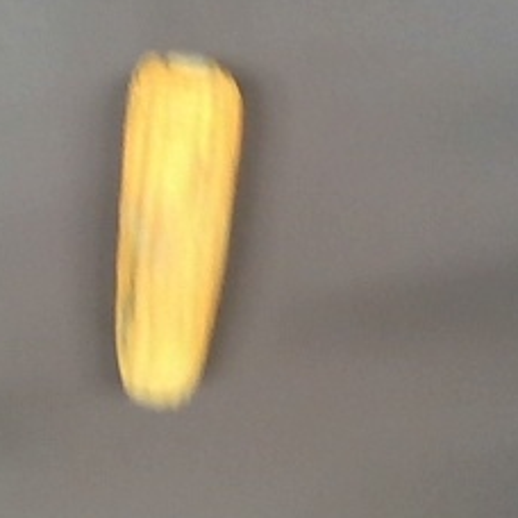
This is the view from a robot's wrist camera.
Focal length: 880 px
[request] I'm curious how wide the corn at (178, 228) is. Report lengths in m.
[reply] 0.049 m.
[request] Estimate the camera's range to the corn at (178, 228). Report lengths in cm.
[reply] 38.1 cm.
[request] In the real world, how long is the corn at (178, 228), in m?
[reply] 0.161 m.
